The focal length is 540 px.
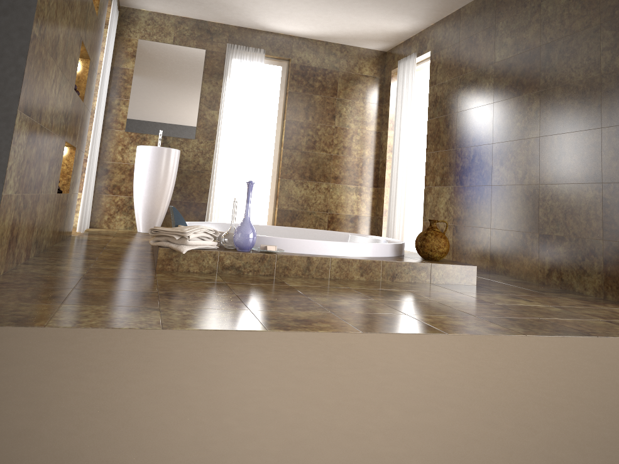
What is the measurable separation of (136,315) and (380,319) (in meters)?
0.91

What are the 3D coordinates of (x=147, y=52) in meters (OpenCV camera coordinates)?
(-1.86, -2.03, 5.96)

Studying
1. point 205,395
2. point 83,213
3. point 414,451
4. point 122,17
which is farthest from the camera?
point 122,17

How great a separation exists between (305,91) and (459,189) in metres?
2.44

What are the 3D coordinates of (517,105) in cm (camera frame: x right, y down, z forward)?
(168, -101, 427)

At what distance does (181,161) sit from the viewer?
618cm

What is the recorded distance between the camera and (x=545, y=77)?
13.0 feet

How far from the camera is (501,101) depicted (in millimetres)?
4473

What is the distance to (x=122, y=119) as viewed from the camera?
19.5ft

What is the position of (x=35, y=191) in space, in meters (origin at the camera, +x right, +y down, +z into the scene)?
(-1.47, -0.22, 2.94)

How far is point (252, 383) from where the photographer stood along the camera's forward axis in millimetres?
1359

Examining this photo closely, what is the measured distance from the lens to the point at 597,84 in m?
3.48

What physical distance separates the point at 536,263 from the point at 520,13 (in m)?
2.00

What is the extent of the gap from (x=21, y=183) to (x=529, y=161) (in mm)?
3434

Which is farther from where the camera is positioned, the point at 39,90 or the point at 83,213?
the point at 83,213

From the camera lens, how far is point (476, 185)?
482 centimetres

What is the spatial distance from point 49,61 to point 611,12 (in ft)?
11.3

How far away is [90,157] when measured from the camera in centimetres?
491

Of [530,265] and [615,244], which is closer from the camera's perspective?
[615,244]

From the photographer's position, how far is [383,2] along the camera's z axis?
16.7 ft

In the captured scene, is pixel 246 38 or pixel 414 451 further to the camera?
pixel 246 38

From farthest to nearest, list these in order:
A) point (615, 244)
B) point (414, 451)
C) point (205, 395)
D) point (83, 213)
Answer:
point (83, 213) → point (615, 244) → point (205, 395) → point (414, 451)

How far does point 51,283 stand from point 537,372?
6.25ft
